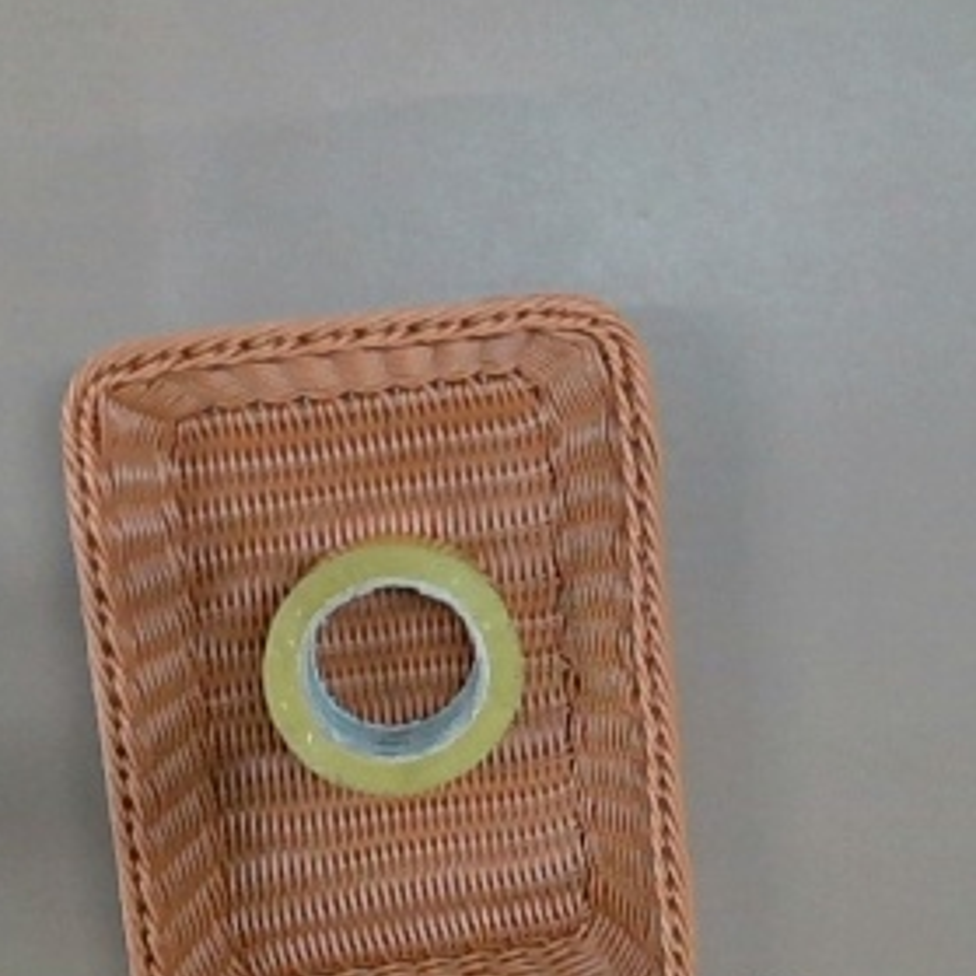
Q1. To grasp the tape seen at [390, 760], what opening width is needed (cm)?
A1. About 11.2 cm.

